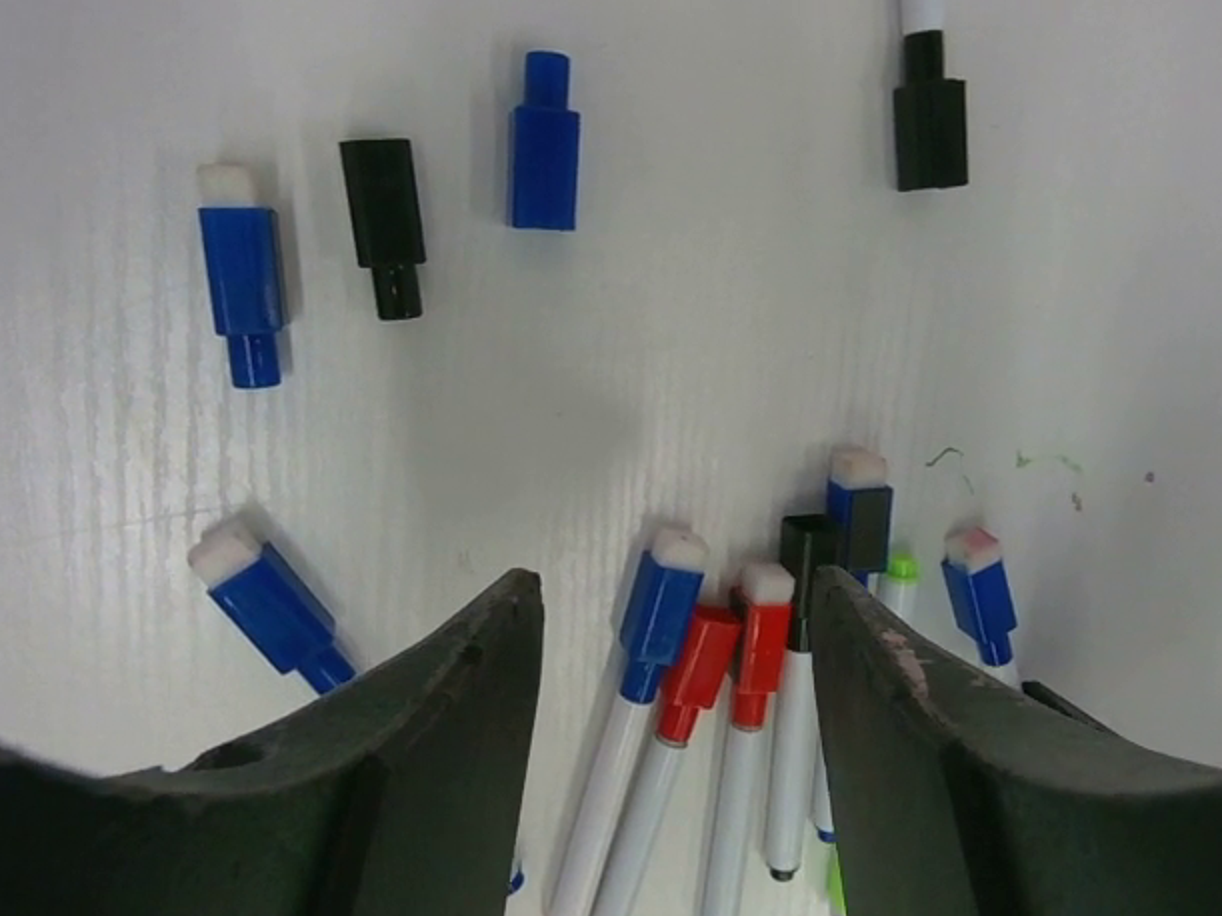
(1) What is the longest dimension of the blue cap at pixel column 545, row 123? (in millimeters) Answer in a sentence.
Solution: The object referred to as the blue cap at pixel column 545, row 123 is roughly 33mm long.
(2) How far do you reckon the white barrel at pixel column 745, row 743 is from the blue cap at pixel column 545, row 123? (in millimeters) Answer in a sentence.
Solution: The real-world distance between the white barrel at pixel column 745, row 743 and the blue cap at pixel column 545, row 123 is approximately 154mm.
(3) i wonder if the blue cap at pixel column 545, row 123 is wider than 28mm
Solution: no
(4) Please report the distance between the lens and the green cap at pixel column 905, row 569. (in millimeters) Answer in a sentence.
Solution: Along the camera's viewing axis, the green cap at pixel column 905, row 569 is 225mm out.
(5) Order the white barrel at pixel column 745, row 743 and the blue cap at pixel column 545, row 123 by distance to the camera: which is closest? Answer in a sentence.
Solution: The nearer to the camera, of the white barrel at pixel column 745, row 743 and the blue cap at pixel column 545, row 123, is the blue cap.
